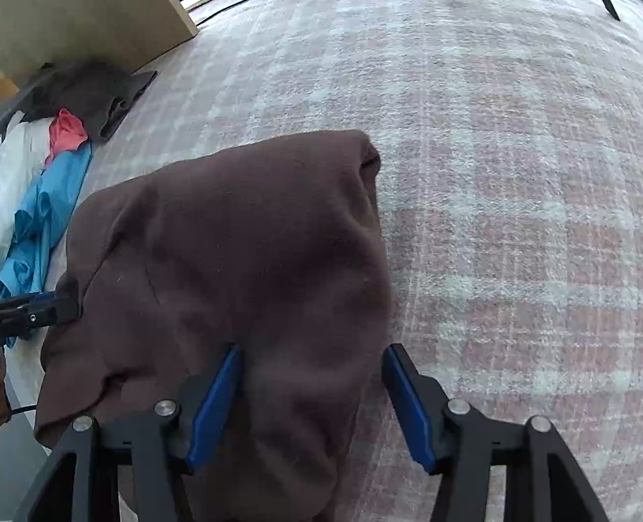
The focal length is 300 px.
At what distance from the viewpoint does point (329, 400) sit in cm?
10.4

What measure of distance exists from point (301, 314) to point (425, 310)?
0.056 meters

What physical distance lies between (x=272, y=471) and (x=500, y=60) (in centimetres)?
28.7

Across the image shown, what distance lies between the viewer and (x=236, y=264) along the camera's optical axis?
0.124 m

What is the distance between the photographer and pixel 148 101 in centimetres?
29.2

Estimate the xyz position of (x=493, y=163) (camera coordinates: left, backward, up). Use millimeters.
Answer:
(-92, -135, 52)

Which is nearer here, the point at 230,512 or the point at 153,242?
the point at 230,512

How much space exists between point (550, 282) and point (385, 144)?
114 mm

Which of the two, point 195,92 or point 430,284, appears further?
point 195,92

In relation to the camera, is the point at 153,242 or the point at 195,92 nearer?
the point at 153,242

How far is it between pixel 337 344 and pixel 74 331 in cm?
17.5

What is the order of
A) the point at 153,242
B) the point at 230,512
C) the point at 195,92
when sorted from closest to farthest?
the point at 230,512
the point at 153,242
the point at 195,92

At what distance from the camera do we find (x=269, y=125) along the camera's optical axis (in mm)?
195

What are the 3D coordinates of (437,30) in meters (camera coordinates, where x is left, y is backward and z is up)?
(-0.097, -0.177, 0.188)

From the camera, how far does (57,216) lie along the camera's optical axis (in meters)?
0.276

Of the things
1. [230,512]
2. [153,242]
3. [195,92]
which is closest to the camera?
[230,512]

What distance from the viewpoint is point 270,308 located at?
12.1 cm

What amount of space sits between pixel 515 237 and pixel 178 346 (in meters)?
0.170

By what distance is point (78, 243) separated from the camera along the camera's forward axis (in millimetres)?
153

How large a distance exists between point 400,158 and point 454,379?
115 millimetres

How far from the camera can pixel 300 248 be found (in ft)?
0.382

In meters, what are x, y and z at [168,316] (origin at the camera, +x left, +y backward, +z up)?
(0.076, -0.132, -0.027)

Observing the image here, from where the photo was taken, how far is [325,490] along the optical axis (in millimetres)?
102
